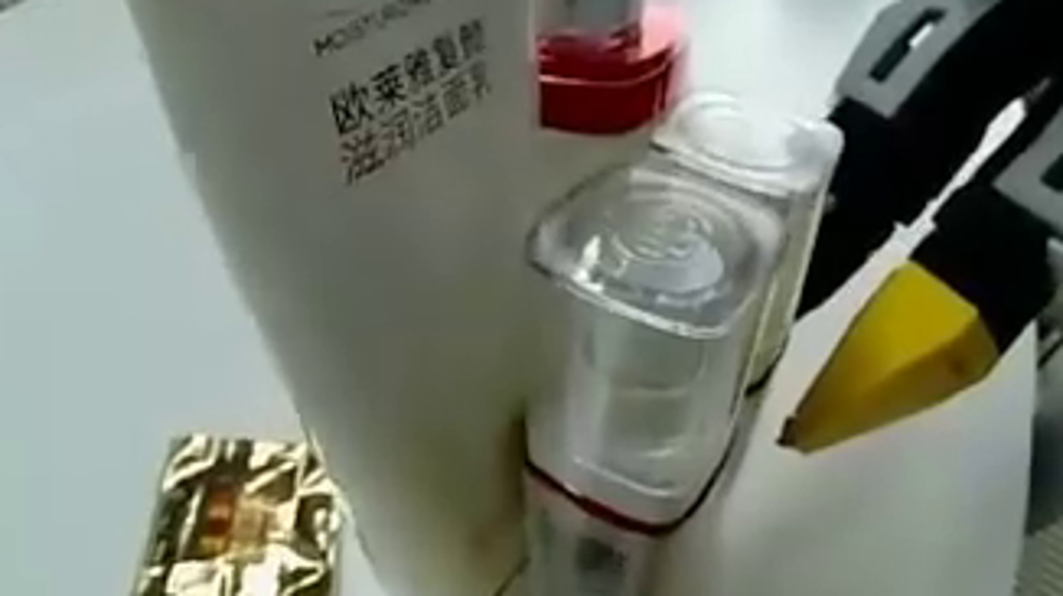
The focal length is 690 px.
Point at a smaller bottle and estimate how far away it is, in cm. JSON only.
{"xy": [657, 258], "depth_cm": 8.2}
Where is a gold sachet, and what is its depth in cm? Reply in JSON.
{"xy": [242, 539], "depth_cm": 17.3}
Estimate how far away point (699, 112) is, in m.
0.105
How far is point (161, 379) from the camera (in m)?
0.213
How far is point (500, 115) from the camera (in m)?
0.077
